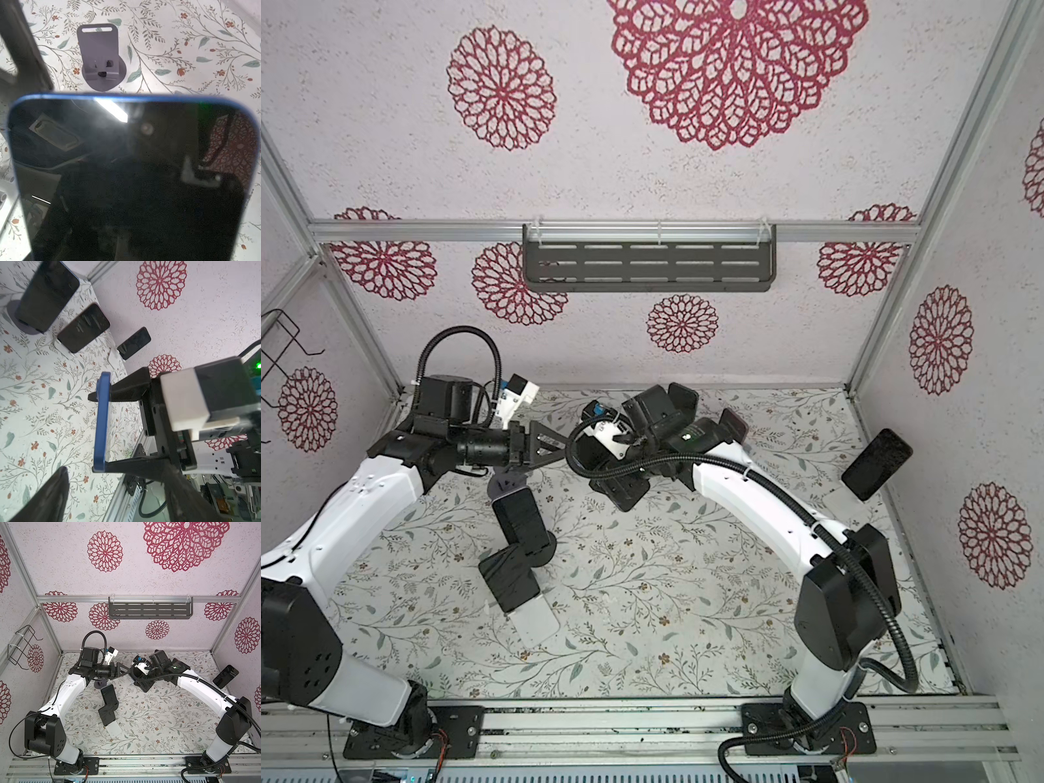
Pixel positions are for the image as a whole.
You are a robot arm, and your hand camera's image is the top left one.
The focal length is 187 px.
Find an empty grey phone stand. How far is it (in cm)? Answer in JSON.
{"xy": [101, 57], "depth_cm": 29.6}
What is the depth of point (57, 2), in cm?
41.5
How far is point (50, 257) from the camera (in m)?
0.069
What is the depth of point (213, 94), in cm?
34.0
